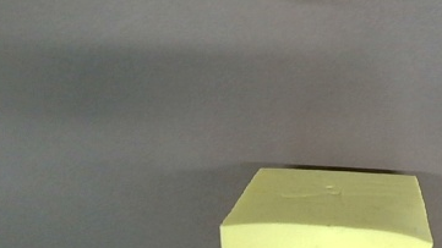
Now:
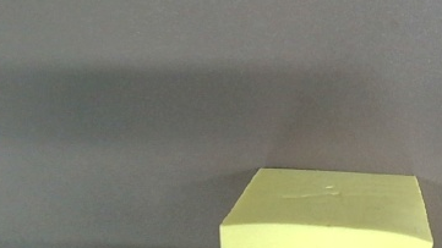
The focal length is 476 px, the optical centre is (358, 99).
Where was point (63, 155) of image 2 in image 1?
[44, 188]
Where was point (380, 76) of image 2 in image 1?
[337, 129]
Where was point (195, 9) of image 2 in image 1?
[169, 61]
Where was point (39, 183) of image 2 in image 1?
[21, 213]
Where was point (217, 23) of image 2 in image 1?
[189, 75]
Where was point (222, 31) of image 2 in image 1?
[193, 82]
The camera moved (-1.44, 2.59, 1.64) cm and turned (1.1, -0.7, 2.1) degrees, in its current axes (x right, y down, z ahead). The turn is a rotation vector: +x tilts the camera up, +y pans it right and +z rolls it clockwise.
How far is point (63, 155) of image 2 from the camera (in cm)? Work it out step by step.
In image 1: (44, 188)
Lens distortion: small
Corrected for the turn = (44, 188) rotated by (-1.1, 0.7, -2.1) degrees = (55, 208)
Parallax in y = 208 − 155 = 53 px
Pixels from centre = 208 − 99 = 109 px
Depth = (focal length × move down − pixels from centre × move ahead) ÷ parallax = (476 × 2.59 − 109 × 1.64) ÷ 53 = (1232.84 − 178.76) ÷ 53 = 1054.08 ÷ 53 = 19.9 cm
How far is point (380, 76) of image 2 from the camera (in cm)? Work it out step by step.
In image 1: (337, 129)
Lens distortion: small
Corrected for the turn = (337, 129) rotated by (-1.1, 0.7, -2.1) degrees = (344, 139)
Parallax in y = 139 − 76 = 63 px
Pixels from centre = 139 − 99 = 40 px
Depth = (focal length × move down − pixels from centre × move ahead) ÷ parallax = (476 × 2.59 − 40 × 1.64) ÷ 63 = (1232.84 − 65.6) ÷ 63 = 1167.24 ÷ 63 = 18.5 cm
